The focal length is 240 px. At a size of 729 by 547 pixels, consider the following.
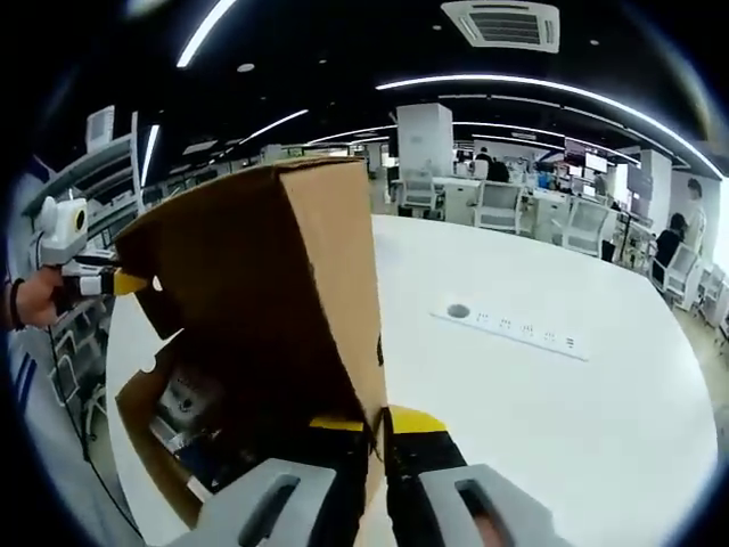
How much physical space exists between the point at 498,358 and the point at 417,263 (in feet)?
1.11

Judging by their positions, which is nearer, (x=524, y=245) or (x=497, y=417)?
(x=497, y=417)

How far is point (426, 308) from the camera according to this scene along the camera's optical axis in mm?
421

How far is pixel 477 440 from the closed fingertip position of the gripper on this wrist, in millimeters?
156

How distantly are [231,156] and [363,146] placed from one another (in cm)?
346.0

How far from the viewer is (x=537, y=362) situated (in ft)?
0.93

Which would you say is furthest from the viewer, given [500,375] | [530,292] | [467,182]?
[467,182]

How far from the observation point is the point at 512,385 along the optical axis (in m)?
0.26

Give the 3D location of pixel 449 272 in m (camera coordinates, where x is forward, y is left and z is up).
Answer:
(0.540, -0.168, 0.049)

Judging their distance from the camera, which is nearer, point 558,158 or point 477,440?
point 477,440

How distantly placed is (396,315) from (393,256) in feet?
0.86

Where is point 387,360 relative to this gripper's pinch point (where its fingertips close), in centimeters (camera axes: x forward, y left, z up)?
(19.2, -0.4, -3.5)

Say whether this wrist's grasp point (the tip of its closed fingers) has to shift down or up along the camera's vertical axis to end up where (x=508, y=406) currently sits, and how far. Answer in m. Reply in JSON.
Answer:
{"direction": "down", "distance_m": 0.078}

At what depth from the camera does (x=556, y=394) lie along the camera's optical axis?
0.23 metres

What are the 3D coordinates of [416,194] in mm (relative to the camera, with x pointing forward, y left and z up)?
(3055, -540, 1355)

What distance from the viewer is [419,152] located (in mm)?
4590

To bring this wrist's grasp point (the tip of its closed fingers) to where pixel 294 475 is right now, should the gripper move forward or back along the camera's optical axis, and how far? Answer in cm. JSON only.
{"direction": "back", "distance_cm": 7.7}

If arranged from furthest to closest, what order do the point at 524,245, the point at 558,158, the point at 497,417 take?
the point at 558,158
the point at 524,245
the point at 497,417

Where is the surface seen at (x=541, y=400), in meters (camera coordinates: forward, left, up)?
(0.227, -0.205, -0.133)

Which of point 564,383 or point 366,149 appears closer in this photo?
point 564,383

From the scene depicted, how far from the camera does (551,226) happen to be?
199.6 centimetres

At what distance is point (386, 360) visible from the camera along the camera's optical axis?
1.049ft

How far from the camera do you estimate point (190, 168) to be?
418.3cm

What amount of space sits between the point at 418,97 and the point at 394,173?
1907 mm

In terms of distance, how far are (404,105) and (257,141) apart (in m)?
3.72

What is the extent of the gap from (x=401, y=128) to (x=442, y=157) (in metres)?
1.18

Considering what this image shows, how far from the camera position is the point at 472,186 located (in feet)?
8.34
